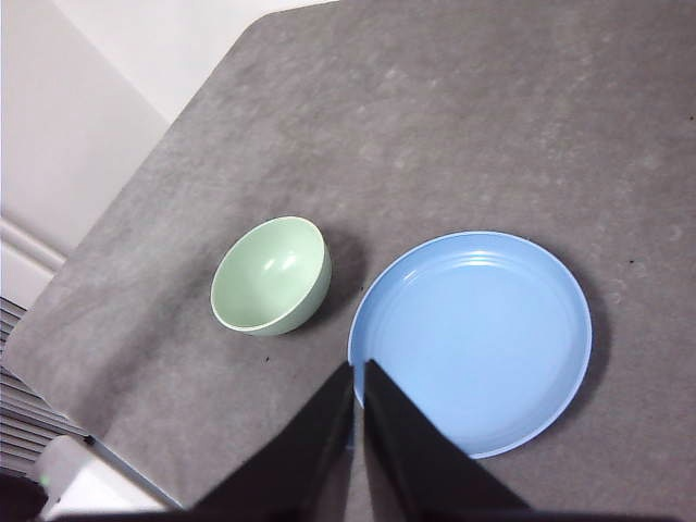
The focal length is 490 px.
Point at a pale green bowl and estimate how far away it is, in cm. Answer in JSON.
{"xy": [272, 280], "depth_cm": 54.8}
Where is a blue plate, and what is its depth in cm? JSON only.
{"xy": [474, 321], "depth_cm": 42.3}
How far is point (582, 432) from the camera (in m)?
0.35
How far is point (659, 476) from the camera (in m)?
0.32
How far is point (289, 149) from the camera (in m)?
0.69
